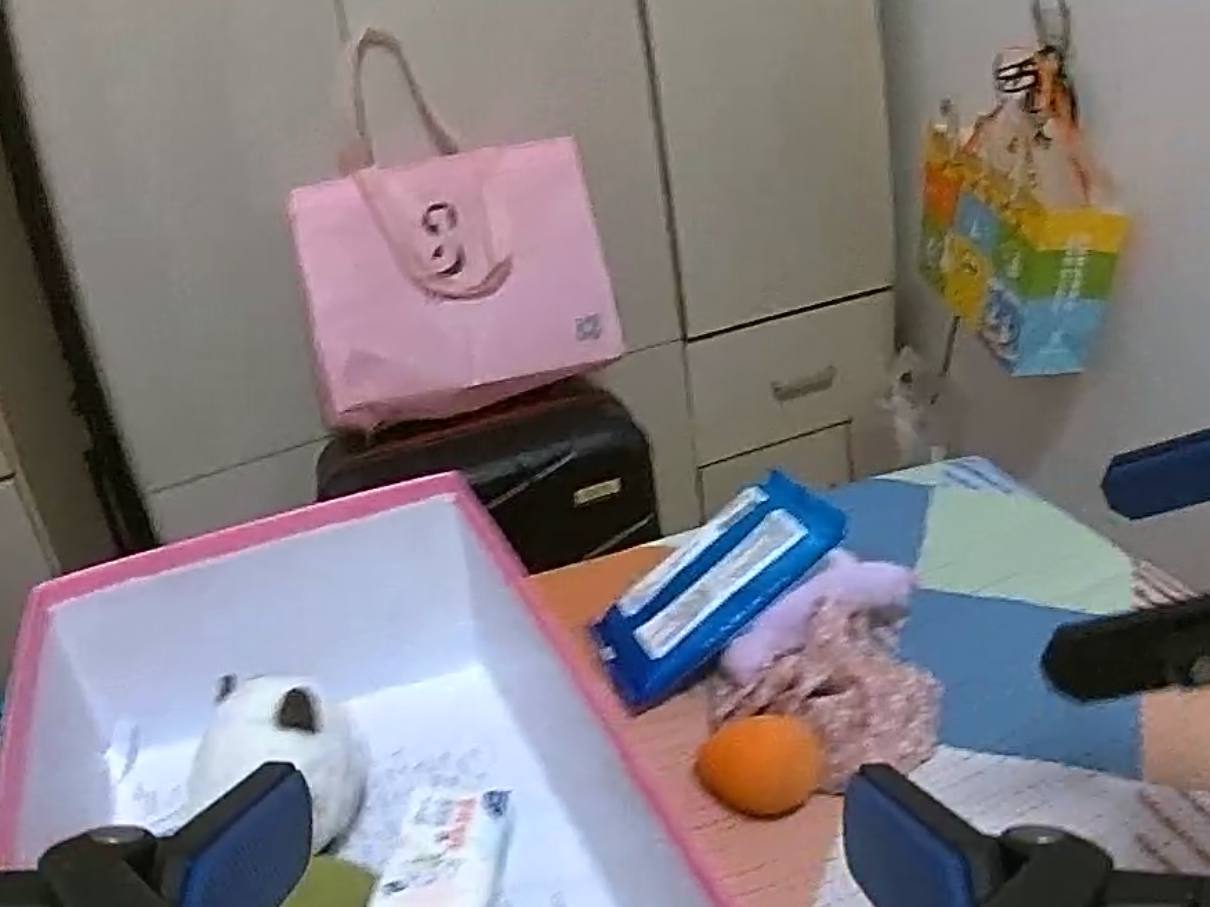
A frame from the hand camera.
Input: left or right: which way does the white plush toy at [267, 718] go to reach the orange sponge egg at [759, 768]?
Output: Right.
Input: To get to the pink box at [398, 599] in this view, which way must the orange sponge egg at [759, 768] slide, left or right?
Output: Left.
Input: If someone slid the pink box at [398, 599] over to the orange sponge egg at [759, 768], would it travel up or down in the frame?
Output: Down.
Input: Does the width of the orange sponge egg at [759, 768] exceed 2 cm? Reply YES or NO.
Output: YES.
